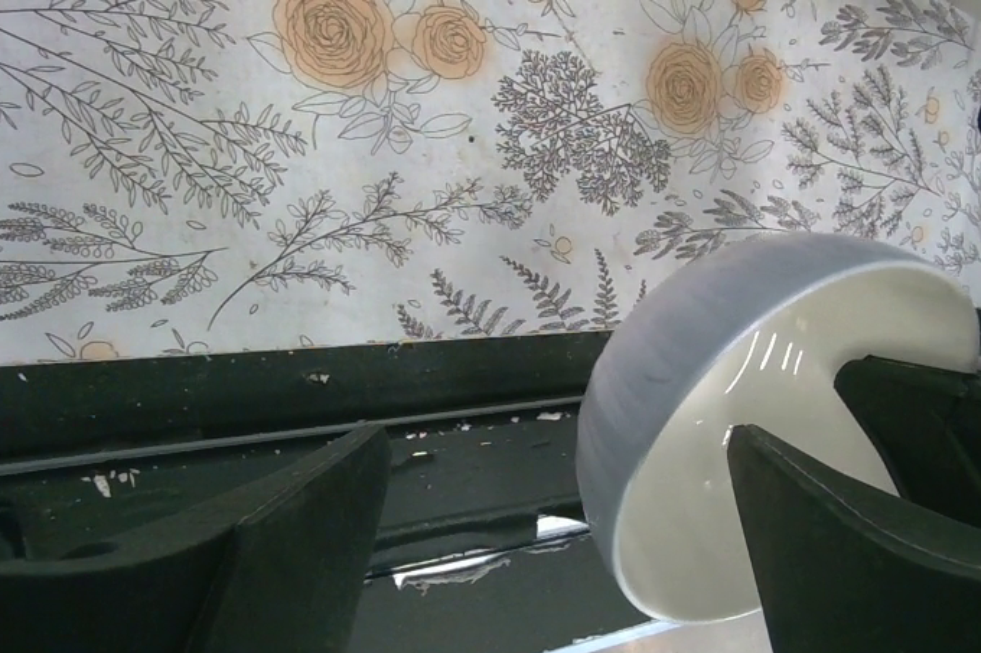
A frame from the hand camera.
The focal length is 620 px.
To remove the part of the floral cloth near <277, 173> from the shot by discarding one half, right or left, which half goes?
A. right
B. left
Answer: B. left
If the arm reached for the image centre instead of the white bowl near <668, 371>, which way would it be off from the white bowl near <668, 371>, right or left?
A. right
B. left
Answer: B. left
